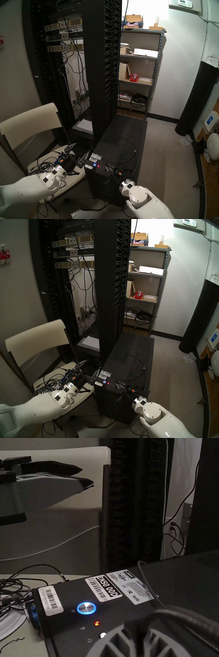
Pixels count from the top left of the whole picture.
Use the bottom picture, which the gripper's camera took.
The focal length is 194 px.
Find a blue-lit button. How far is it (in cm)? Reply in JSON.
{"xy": [86, 607], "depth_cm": 18.2}
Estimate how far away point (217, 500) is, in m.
0.42
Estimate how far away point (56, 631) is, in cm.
15.3
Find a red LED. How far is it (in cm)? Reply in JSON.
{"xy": [97, 624], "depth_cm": 16.4}
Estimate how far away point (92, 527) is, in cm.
107.8
